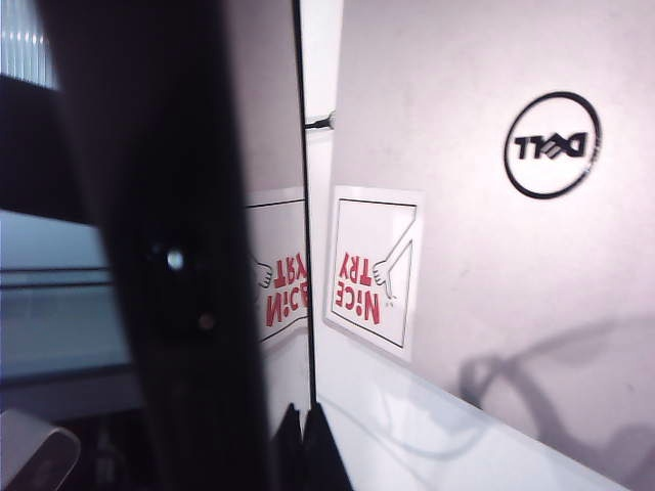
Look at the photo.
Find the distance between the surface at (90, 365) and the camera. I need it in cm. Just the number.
285.9
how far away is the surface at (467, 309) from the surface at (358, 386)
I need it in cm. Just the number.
13.6
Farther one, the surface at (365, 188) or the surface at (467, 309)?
surface at (365, 188)
